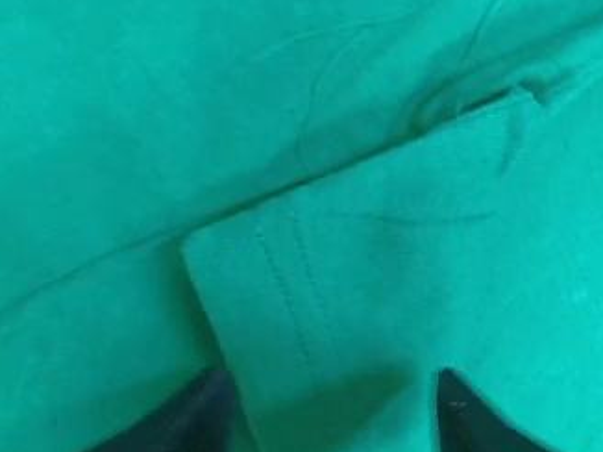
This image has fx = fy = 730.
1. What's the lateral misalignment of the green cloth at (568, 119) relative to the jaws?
0.057 m right
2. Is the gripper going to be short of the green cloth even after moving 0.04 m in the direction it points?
yes
